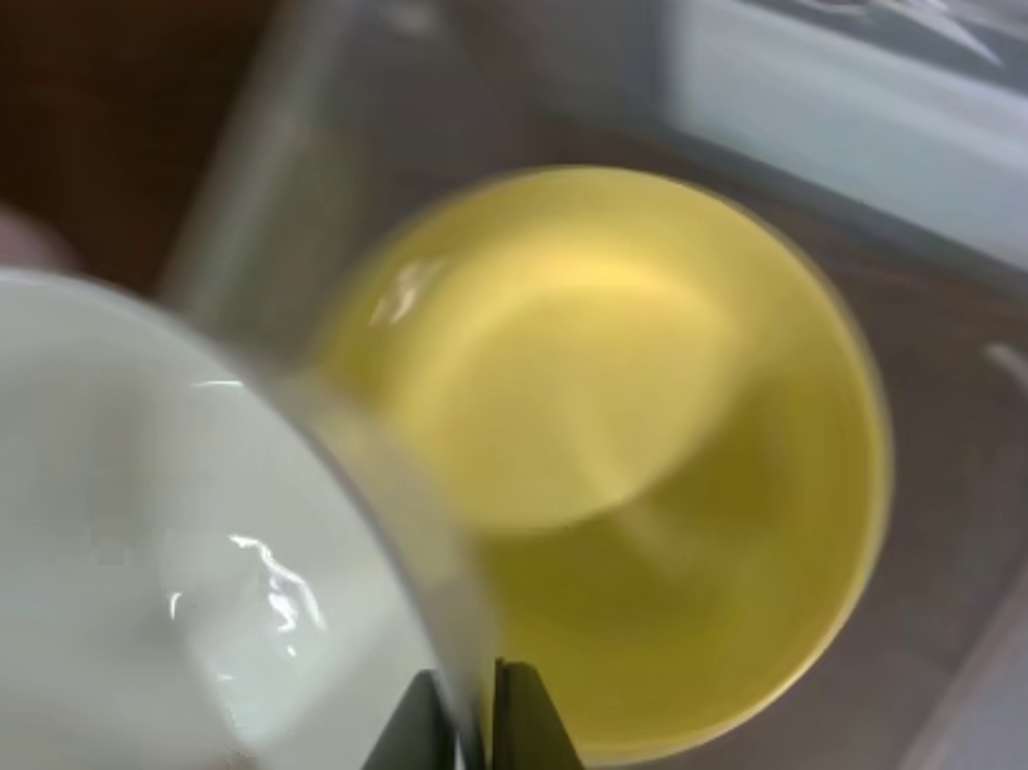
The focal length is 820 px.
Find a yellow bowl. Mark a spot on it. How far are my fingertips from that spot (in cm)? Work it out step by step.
Where the fingertips would meet: pixel (450, 714), depth ≈ 9.5 cm
Yellow bowl: pixel (597, 349), depth ≈ 19.2 cm
Ahead = object depth − fingertip depth = 19.2 − 9.5 = 9.7 cm
Right of the fingertips ≈ 3.4 cm
Down from the fingertips ≈ -5.0 cm
Total distance = √(ahead² + right² + down²) = √(9.7² + 3.4² + (-5.0)²) = 11.4 cm
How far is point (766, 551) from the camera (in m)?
0.184
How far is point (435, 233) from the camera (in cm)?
17.6
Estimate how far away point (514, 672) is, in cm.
9.0
